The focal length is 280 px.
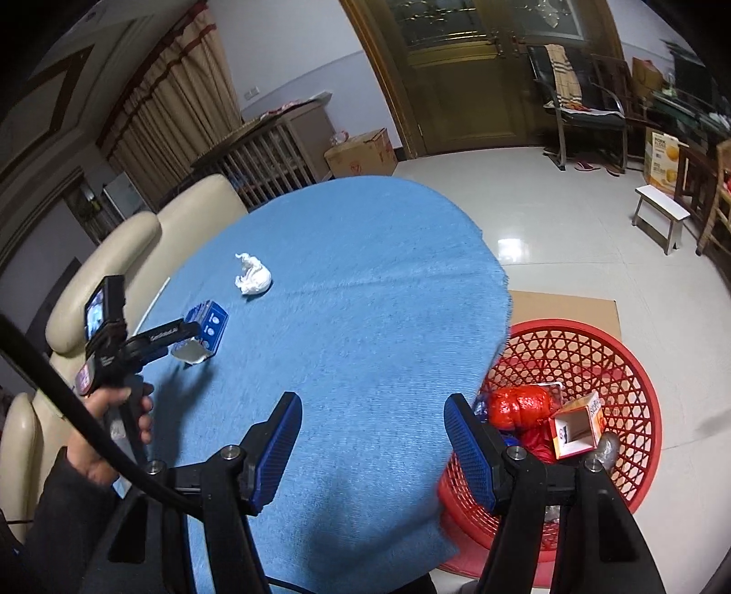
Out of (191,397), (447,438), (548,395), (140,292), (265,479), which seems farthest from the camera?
(140,292)

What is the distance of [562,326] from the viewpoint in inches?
9.85

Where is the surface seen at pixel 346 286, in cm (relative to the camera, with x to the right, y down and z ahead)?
(-2.8, -4.3, 33.8)

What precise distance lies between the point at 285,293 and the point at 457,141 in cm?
240.9

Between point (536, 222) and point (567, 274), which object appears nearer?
point (567, 274)

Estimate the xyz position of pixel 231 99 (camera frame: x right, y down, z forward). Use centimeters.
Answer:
(-138.7, -223.6, 189.2)

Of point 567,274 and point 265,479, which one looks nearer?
point 265,479

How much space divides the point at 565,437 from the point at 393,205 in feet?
1.359

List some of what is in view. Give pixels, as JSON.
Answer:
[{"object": "carton", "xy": [206, 331]}, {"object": "red mesh basket", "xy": [608, 352]}, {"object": "small stool", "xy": [662, 201]}]

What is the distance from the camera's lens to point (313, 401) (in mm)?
247

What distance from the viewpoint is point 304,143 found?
5.711 ft

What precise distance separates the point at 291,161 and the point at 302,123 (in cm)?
33.2

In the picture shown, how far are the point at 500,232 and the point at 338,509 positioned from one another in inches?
53.82

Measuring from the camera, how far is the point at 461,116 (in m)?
1.807

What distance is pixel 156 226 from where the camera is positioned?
2.156 ft

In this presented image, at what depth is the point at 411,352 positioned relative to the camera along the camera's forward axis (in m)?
0.244

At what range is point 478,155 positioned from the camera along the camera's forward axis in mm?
1903

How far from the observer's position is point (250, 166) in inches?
74.85
